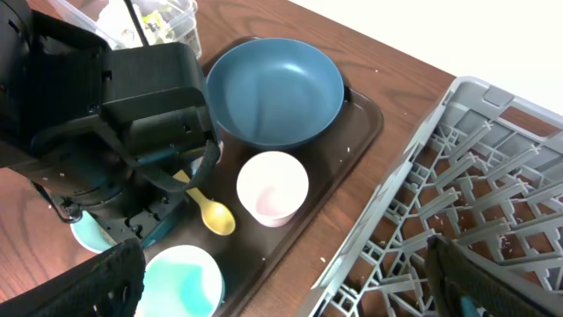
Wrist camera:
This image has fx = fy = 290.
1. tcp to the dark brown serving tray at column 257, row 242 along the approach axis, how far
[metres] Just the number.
0.21
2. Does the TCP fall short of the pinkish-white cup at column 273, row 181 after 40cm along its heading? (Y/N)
N
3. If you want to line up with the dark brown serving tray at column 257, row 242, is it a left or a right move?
left
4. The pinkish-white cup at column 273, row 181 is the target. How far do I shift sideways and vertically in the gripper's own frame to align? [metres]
0.01 to the left, 0.08 down
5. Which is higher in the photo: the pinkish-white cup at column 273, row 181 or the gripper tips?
the pinkish-white cup at column 273, row 181
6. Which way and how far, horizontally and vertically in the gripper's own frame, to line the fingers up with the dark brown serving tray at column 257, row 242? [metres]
0.03 to the left, 0.17 down
